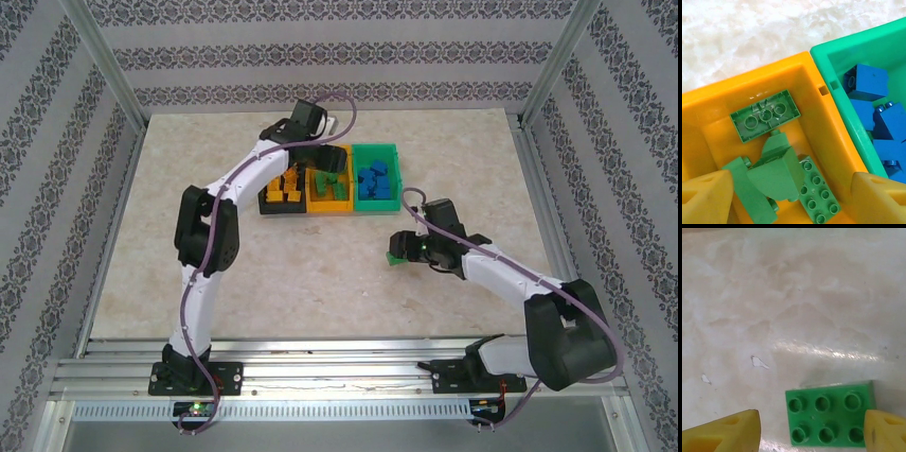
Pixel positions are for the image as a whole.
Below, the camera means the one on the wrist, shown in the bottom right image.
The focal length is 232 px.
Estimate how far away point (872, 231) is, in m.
0.140
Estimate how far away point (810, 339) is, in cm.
15.1
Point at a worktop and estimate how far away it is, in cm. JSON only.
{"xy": [800, 279], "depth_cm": 15.7}
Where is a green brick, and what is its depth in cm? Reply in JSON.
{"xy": [830, 418], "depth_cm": 12.2}
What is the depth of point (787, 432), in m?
0.153
